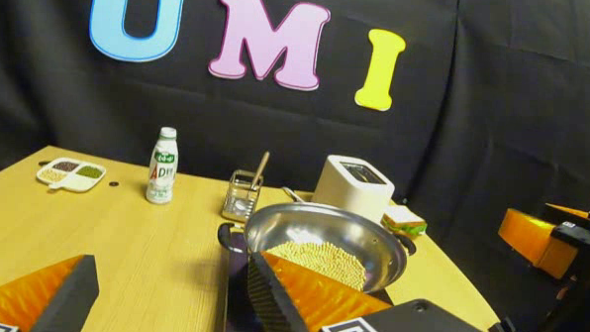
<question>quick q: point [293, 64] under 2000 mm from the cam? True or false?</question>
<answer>true</answer>
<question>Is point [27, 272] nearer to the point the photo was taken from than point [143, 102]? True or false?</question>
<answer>true</answer>
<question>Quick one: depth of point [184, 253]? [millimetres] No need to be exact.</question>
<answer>around 575 mm</answer>
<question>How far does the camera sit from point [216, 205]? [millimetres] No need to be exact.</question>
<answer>around 799 mm</answer>
